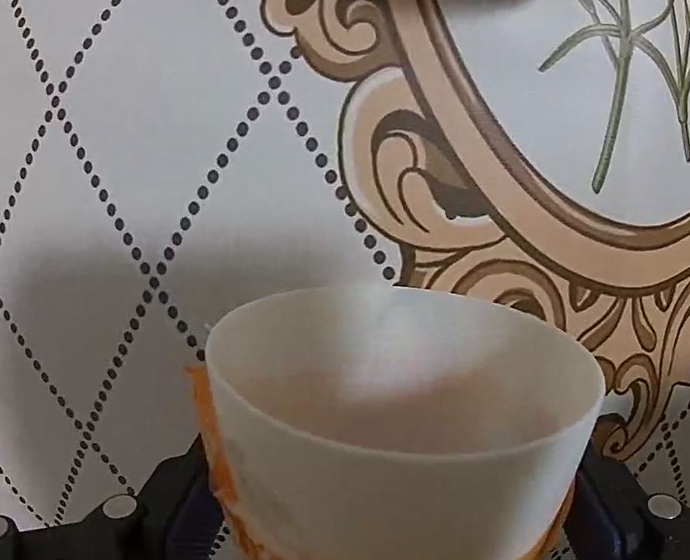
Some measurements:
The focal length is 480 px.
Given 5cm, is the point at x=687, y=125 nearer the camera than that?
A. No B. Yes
A.

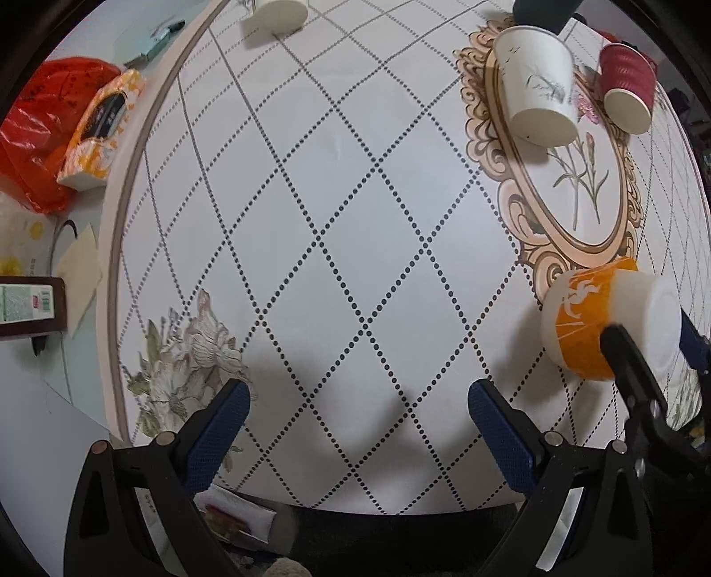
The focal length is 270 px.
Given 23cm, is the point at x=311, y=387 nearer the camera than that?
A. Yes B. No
A.

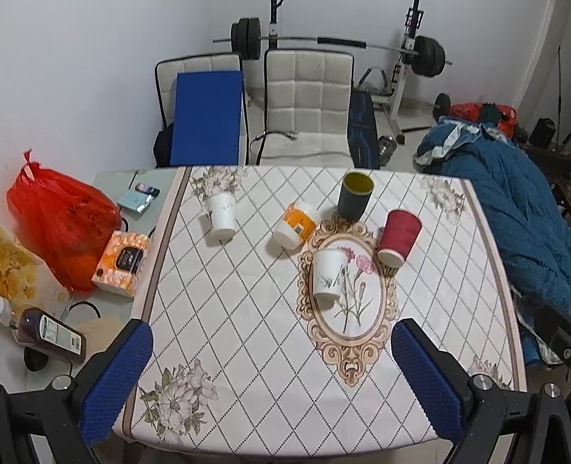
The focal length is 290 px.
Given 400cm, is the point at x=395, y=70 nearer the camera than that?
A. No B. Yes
B.

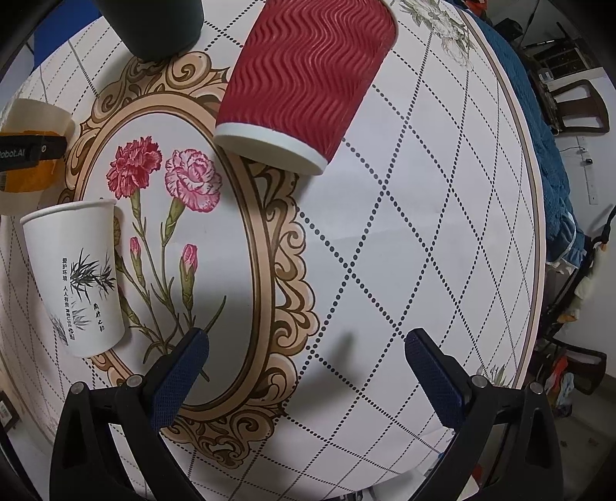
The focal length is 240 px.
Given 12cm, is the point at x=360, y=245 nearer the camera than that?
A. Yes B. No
B.

